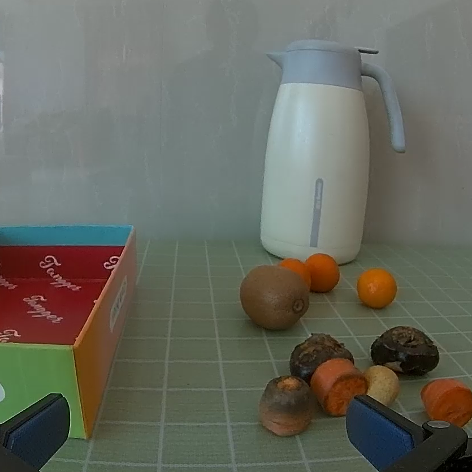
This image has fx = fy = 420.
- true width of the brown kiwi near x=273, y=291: 6cm
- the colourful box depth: 34cm
